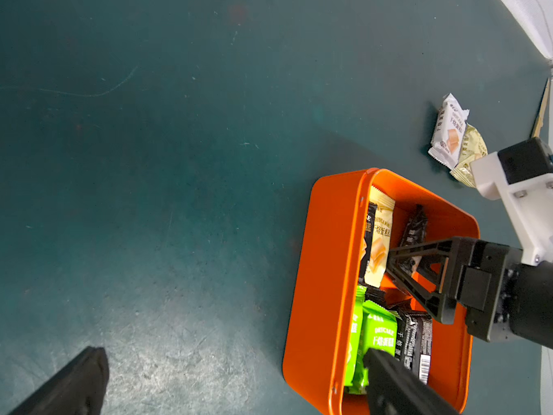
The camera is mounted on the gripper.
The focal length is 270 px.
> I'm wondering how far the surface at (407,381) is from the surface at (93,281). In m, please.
0.16 m
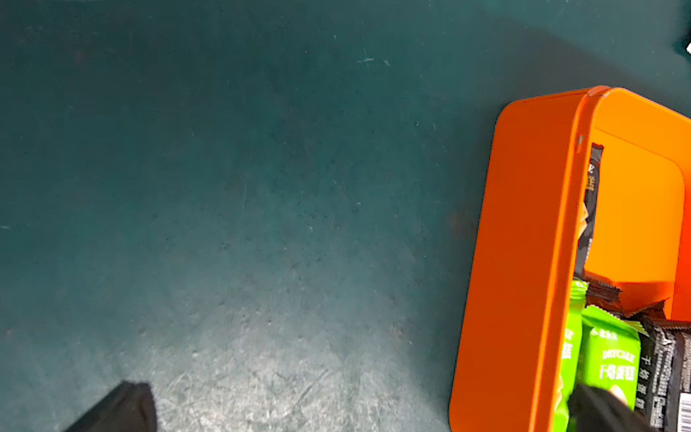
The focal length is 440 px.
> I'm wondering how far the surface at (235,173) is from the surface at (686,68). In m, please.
0.33 m
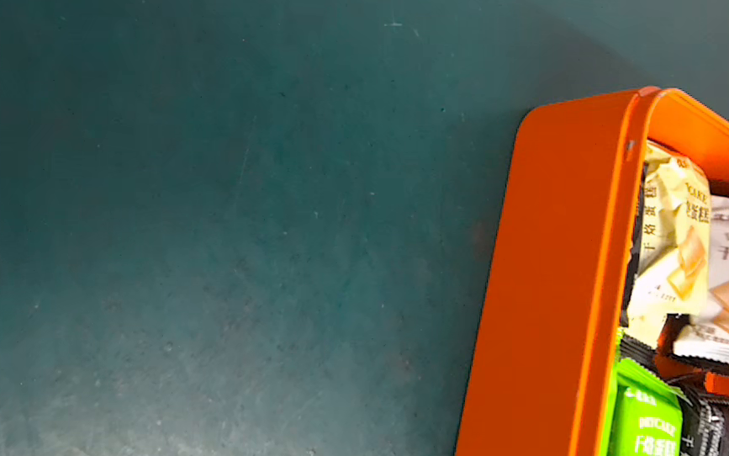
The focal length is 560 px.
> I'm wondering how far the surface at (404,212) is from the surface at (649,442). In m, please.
0.14 m
